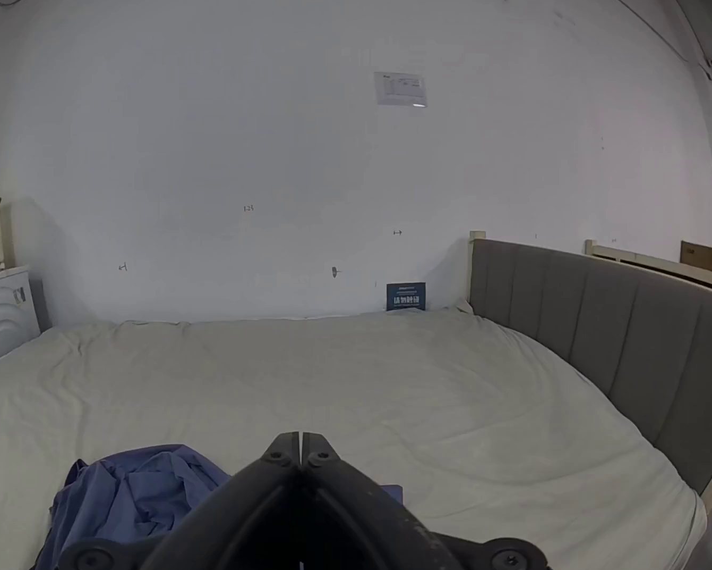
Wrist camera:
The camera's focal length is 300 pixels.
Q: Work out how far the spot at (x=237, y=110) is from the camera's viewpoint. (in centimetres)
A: Close to 106.8 centimetres.
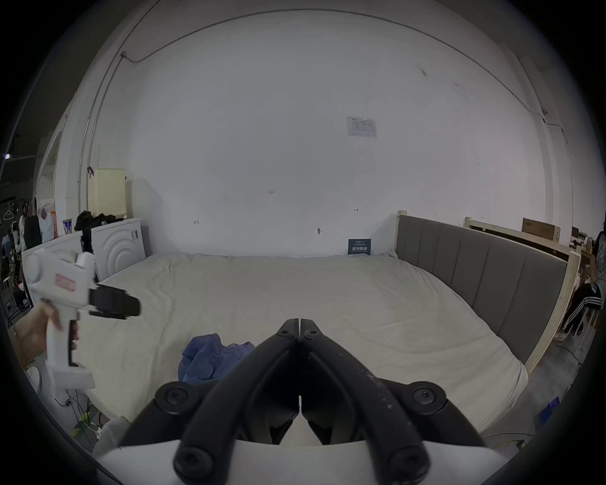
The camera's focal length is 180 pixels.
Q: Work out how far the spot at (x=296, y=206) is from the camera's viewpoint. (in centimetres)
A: Close to 126.1 centimetres.
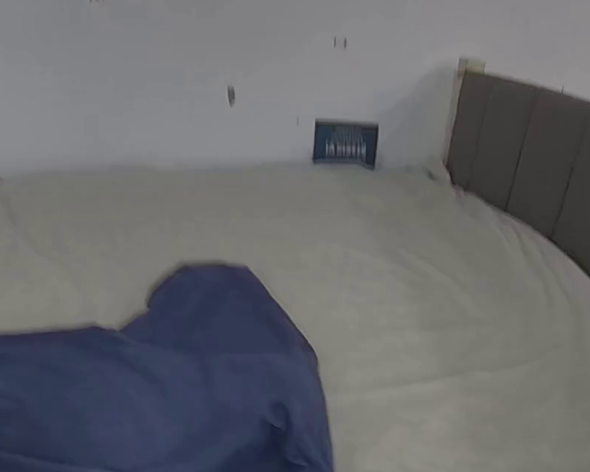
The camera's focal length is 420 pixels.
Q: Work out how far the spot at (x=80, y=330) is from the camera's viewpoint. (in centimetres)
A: Close to 42.1 centimetres.
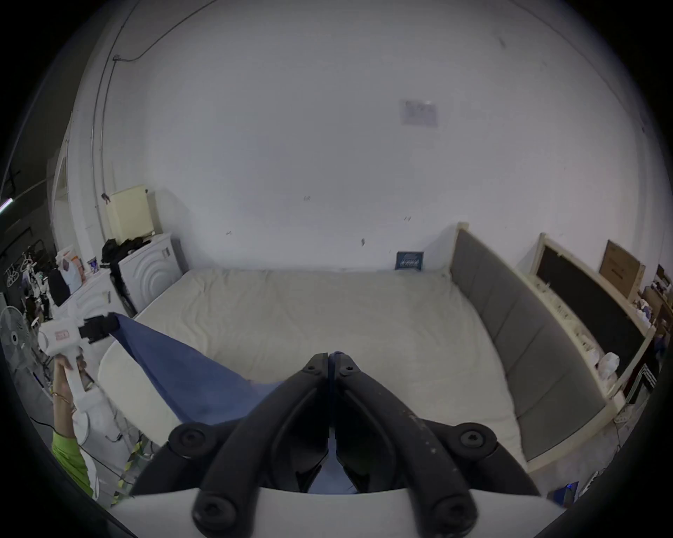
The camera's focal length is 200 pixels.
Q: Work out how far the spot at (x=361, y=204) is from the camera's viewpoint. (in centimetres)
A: Close to 114.4 centimetres.
